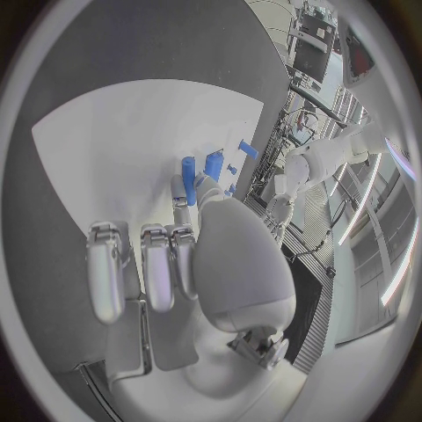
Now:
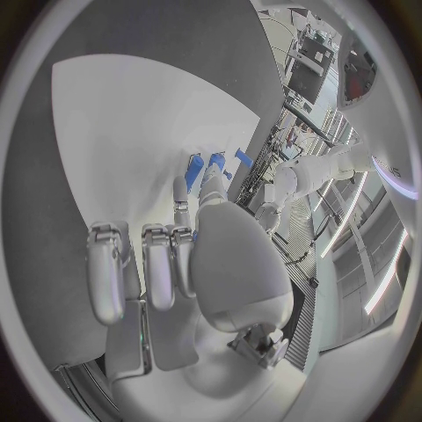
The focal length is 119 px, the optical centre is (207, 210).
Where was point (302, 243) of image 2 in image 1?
[318, 231]
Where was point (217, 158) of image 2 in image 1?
[214, 158]
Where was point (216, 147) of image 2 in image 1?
[213, 145]
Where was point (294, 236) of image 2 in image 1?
[310, 225]
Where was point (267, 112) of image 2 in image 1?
[272, 97]
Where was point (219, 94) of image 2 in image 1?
[209, 90]
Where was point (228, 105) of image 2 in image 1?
[222, 98]
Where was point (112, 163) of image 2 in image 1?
[106, 184]
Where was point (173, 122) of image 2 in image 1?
[161, 132]
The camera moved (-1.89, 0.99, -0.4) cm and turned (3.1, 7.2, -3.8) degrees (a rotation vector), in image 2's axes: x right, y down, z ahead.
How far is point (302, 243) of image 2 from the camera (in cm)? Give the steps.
Same point in image 1: (318, 231)
Lens distortion: too large to triangulate
Depth by eye ≈ 165.8 cm
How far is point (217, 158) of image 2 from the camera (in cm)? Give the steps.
Same point in image 1: (214, 158)
Lens distortion: too large to triangulate
Depth by eye ≈ 15.7 cm
